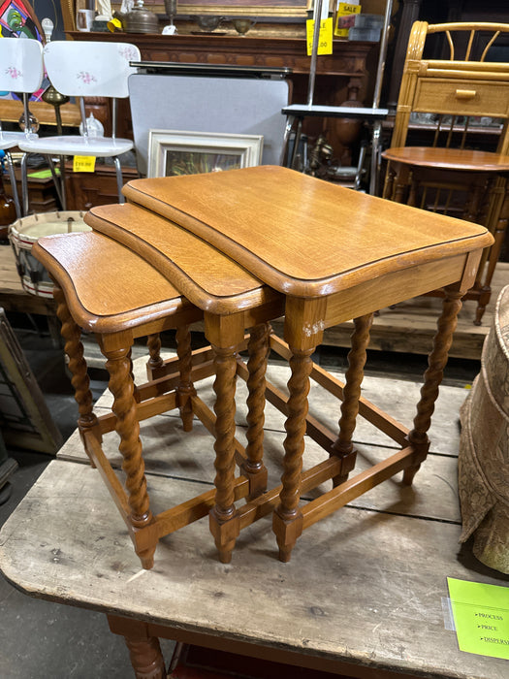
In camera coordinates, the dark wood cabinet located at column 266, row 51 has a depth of 319.8 cm.
